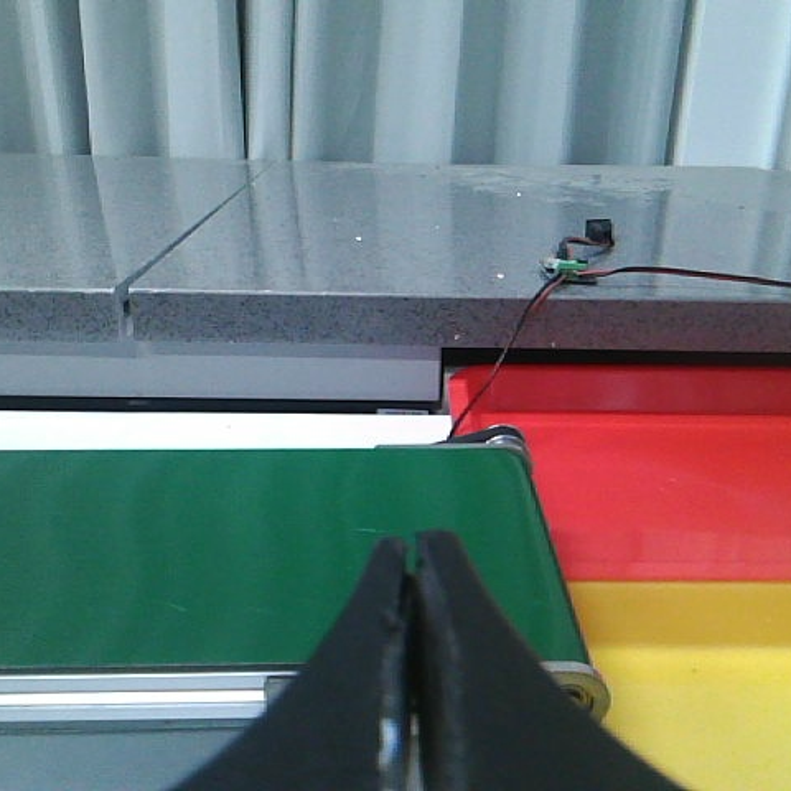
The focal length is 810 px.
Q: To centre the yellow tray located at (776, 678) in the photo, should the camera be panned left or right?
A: Right.
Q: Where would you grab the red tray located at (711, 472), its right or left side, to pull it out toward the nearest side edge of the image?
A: Right.
